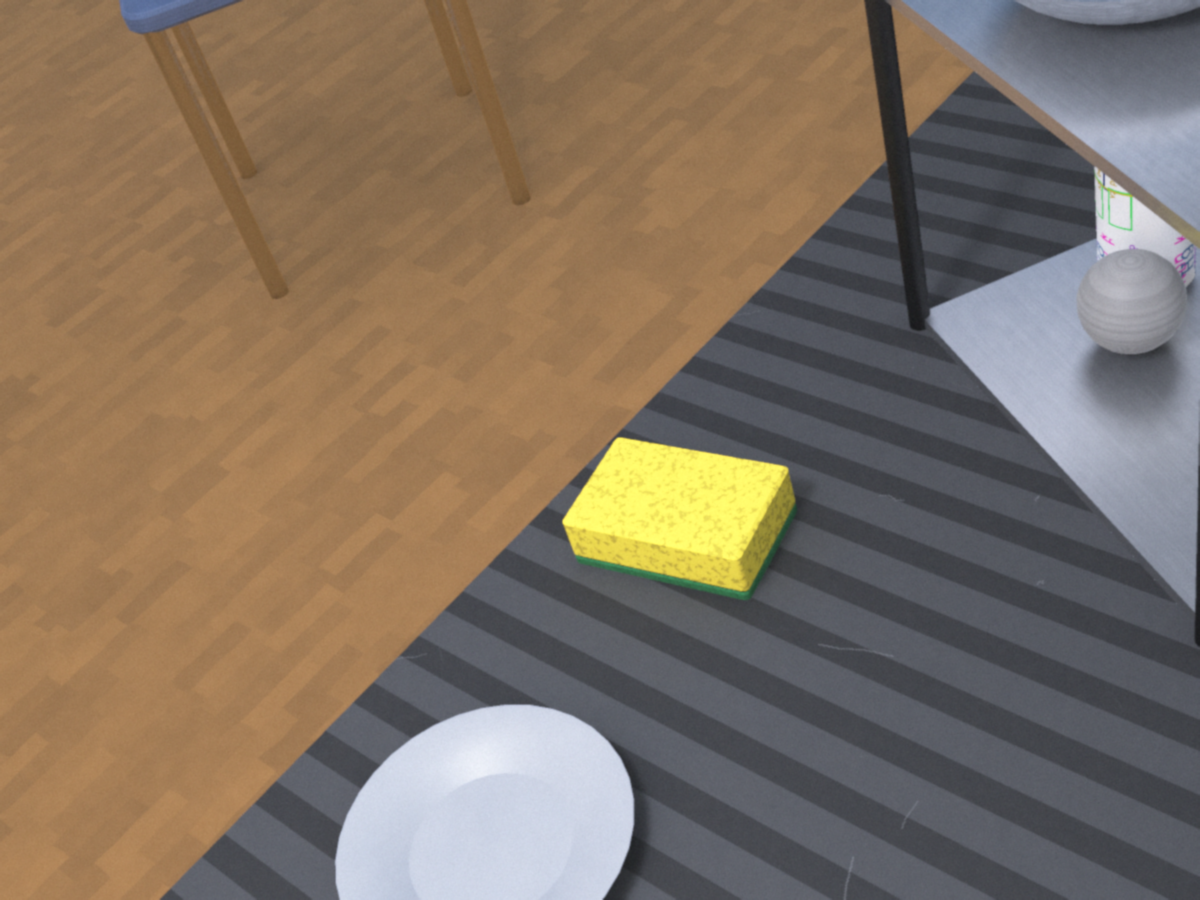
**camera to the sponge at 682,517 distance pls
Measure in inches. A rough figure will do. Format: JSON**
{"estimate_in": 31}

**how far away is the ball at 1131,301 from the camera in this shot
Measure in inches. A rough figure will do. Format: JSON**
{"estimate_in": 32}

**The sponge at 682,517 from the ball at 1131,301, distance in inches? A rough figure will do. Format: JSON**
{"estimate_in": 10}

